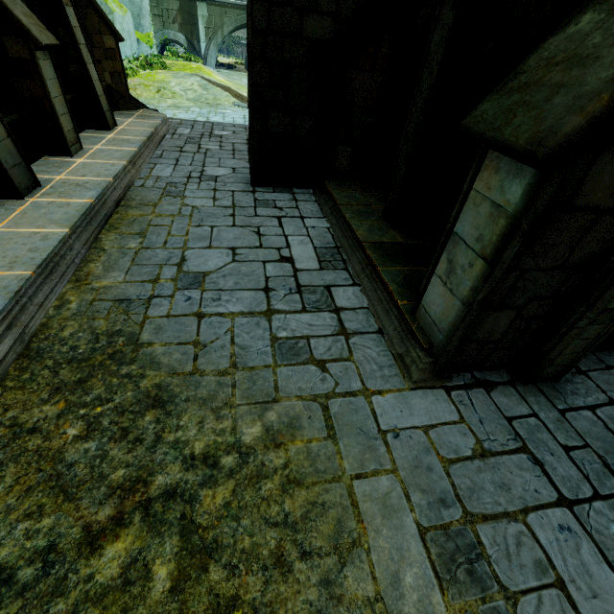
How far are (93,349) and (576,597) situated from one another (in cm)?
476

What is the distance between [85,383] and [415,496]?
10.8 feet

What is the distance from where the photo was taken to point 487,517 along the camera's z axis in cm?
254

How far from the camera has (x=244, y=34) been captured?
53.3 metres

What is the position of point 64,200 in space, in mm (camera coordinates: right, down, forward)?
(-4244, -1857, 5379)

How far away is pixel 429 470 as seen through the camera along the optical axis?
279 centimetres

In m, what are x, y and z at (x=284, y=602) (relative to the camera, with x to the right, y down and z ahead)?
(-0.15, 1.96, 2.04)

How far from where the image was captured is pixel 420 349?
365cm

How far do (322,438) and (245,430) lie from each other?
738 mm

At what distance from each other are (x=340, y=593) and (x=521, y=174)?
3348 mm

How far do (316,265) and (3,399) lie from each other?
410cm

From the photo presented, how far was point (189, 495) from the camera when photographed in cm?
244

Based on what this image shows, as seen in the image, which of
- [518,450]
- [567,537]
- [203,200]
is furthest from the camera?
[203,200]

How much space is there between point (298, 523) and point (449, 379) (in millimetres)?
2262

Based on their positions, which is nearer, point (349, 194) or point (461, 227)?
point (461, 227)

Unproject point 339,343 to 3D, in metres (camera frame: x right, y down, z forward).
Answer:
(0.40, 0.47, 3.87)

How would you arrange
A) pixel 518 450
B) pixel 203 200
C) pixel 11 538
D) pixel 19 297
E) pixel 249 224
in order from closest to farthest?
pixel 11 538 < pixel 518 450 < pixel 19 297 < pixel 249 224 < pixel 203 200

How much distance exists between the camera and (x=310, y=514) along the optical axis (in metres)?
2.42

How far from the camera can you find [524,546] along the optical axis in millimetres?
2410

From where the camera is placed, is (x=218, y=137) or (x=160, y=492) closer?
(x=160, y=492)

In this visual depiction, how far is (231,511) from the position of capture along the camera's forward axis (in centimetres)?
239

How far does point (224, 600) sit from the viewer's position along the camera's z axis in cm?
200

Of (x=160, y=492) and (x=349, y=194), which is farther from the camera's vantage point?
(x=349, y=194)
